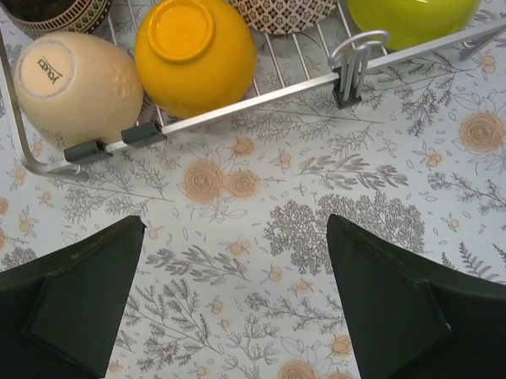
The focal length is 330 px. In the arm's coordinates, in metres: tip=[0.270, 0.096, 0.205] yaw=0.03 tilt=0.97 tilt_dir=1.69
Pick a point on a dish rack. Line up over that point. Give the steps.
Dish rack: pixel (363, 54)
Spot straight below the gripper: (259, 216)
Gap right in the picture ≈ 0.078 m
Gap up in the picture ≈ 0.114 m
Picture right, in the arm's axes = (cos(yaw), sin(yaw)) = (cos(0.03), sin(0.03)) = (1.000, 0.030)
Picture up, in the arm's axes = (-sin(yaw), cos(yaw)) = (-0.030, 1.000)
Move = gap right · picture right + gap up · picture up = 0.078 · (1.000, 0.030) + 0.114 · (-0.030, 1.000) = (0.075, 0.116) m
Target = tip + move = (0.270, 0.096) + (0.075, 0.116) = (0.345, 0.212) m
Length of the move = √(0.075² + 0.116²) = 0.138 m
Lined up before the move (within 0.02 m)? 0.138 ≥ 0.02, so no
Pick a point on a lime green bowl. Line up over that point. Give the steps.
Lime green bowl: pixel (420, 8)
Spot straight below the gripper: (259, 216)
Gap right in the picture ≈ 0.127 m
Gap up in the picture ≈ 0.157 m
Picture right, in the arm's axes = (cos(yaw), sin(yaw)) = (cos(0.03), sin(0.03)) = (1.000, 0.030)
Picture up, in the arm's axes = (-sin(yaw), cos(yaw)) = (-0.030, 1.000)
Move = gap right · picture right + gap up · picture up = 0.127 · (1.000, 0.030) + 0.157 · (-0.030, 1.000) = (0.122, 0.161) m
Target = tip + move = (0.270, 0.096) + (0.122, 0.161) = (0.392, 0.257) m
Length of the move = √(0.122² + 0.161²) = 0.202 m
Lined up before the move (within 0.02 m)? 0.202 ≥ 0.02, so no
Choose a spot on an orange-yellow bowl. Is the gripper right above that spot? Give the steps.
Orange-yellow bowl: pixel (196, 59)
Spot straight below the gripper: (259, 216)
Gap right in the picture ≈ -0.041 m
Gap up in the picture ≈ 0.120 m
Picture right, in the arm's axes = (cos(yaw), sin(yaw)) = (cos(0.03), sin(0.03)) = (1.000, 0.030)
Picture up, in the arm's axes = (-sin(yaw), cos(yaw)) = (-0.030, 1.000)
Move = gap right · picture right + gap up · picture up = -0.041 · (1.000, 0.030) + 0.120 · (-0.030, 1.000) = (-0.045, 0.119) m
Target = tip + move = (0.270, 0.096) + (-0.045, 0.119) = (0.225, 0.215) m
Length of the move = √((-0.045)² + 0.119²) = 0.127 m
Lined up (within 0.02 m)? 0.127 ≥ 0.02, so no
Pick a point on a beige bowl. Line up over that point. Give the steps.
Beige bowl: pixel (77, 82)
Spot straight below the gripper: (259, 216)
Gap right in the picture ≈ -0.135 m
Gap up in the picture ≈ 0.105 m
Picture right, in the arm's axes = (cos(yaw), sin(yaw)) = (cos(0.03), sin(0.03)) = (1.000, 0.030)
Picture up, in the arm's axes = (-sin(yaw), cos(yaw)) = (-0.030, 1.000)
Move = gap right · picture right + gap up · picture up = -0.135 · (1.000, 0.030) + 0.105 · (-0.030, 1.000) = (-0.138, 0.101) m
Target = tip + move = (0.270, 0.096) + (-0.138, 0.101) = (0.132, 0.197) m
Length of the move = √((-0.138)² + 0.101²) = 0.171 m
Lined up before the move (within 0.02 m)? 0.171 ≥ 0.02, so no
